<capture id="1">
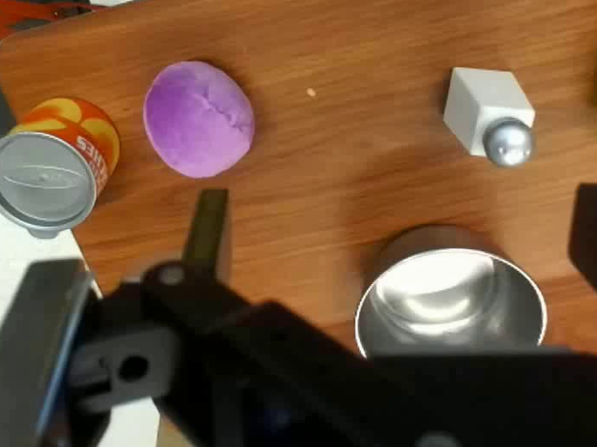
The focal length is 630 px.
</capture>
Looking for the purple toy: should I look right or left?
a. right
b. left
b
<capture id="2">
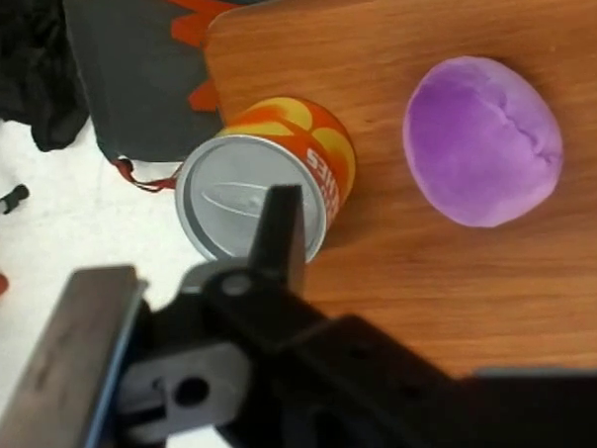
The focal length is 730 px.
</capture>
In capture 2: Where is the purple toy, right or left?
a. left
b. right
b
